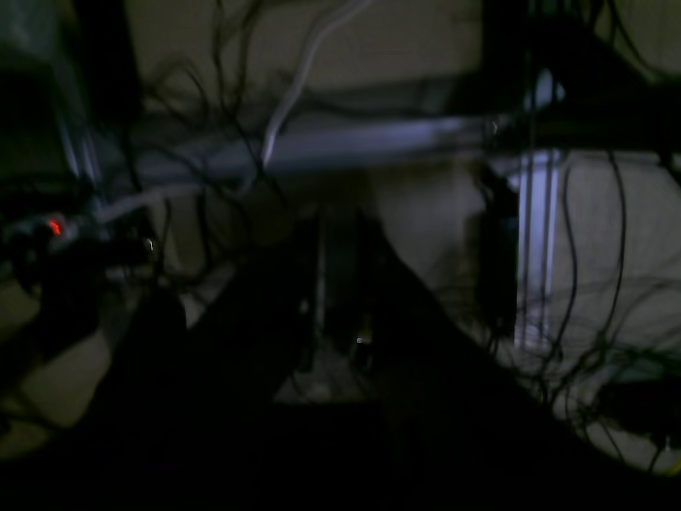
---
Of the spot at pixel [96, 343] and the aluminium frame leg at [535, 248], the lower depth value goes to the aluminium frame leg at [535, 248].
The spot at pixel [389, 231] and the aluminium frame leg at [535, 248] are 26.0 cm apart.
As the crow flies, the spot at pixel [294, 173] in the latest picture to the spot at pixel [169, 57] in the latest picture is 31.0 cm.
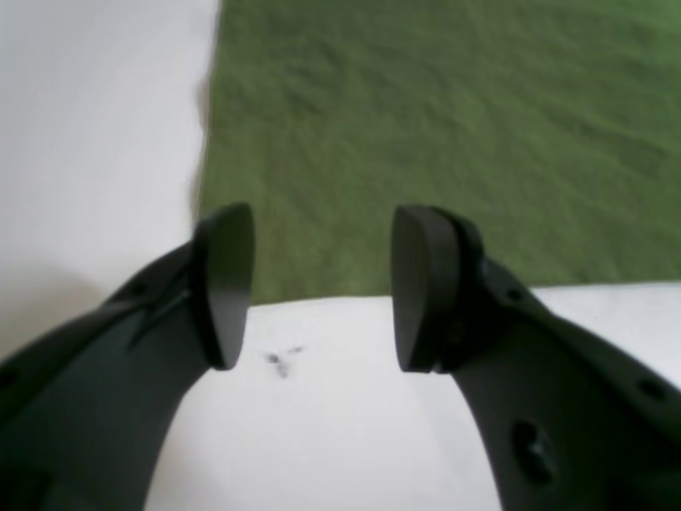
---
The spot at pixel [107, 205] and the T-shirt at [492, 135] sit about 23.2 cm from each other.
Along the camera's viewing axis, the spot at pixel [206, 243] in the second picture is 8.7 cm out.
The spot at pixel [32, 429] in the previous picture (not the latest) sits 102.8 cm from the camera.
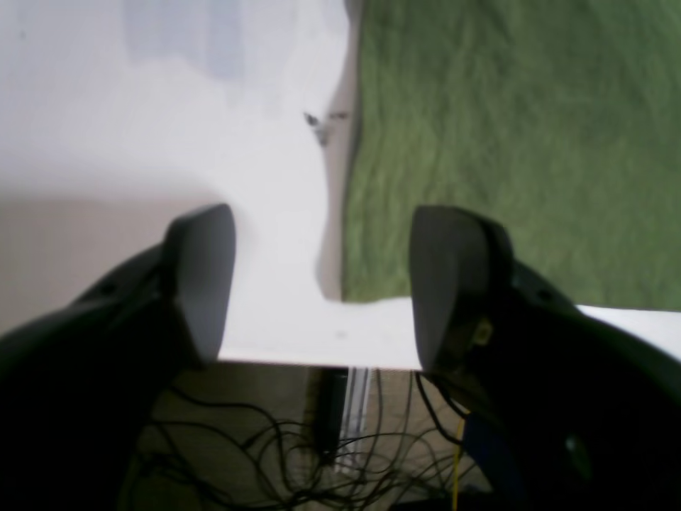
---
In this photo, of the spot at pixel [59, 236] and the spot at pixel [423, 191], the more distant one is the spot at pixel [423, 191].
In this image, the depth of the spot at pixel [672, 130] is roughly 20.6 cm.
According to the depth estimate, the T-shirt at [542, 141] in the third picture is 18.4 cm from the camera.
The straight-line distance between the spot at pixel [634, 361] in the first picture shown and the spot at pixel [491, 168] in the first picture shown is 49.8 cm.
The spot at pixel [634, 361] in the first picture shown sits 78.1 cm from the camera.
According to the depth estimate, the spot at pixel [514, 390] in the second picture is 7.7 cm from the camera.
